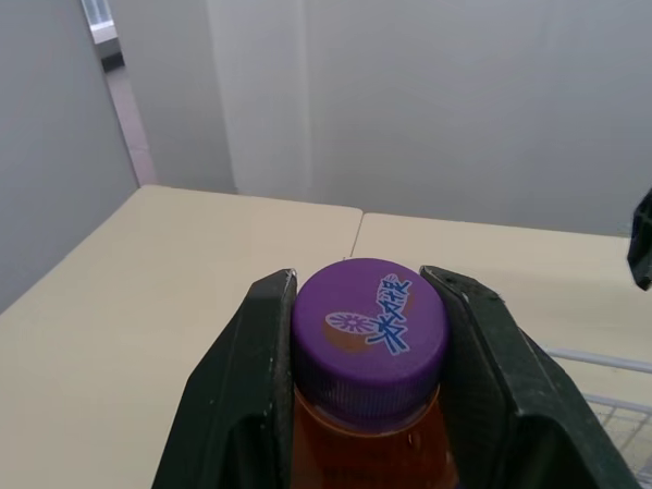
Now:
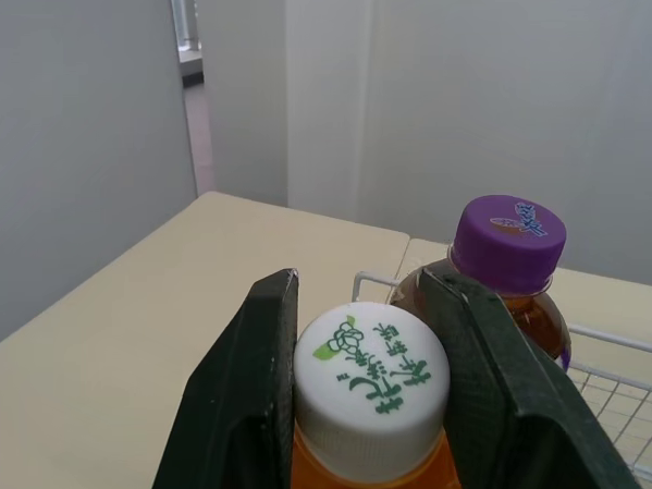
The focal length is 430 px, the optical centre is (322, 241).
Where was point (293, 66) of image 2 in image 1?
[220, 38]
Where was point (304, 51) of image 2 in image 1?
[230, 19]
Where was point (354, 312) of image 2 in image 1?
moved
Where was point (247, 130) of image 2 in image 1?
[181, 112]
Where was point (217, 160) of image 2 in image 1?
[153, 148]
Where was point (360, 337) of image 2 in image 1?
moved
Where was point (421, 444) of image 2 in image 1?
on the gripper
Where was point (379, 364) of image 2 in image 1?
moved
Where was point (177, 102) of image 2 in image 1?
[100, 88]
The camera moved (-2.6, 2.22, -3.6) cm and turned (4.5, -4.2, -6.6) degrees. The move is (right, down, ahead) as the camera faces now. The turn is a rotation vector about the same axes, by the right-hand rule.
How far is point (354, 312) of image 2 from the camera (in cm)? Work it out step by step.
Match in image 1: it moved, so can't triangulate
Depth by eye ≈ 8.8 cm
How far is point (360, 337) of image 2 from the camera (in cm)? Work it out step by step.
Match in image 1: it moved, so can't triangulate
Depth by eye ≈ 8.2 cm
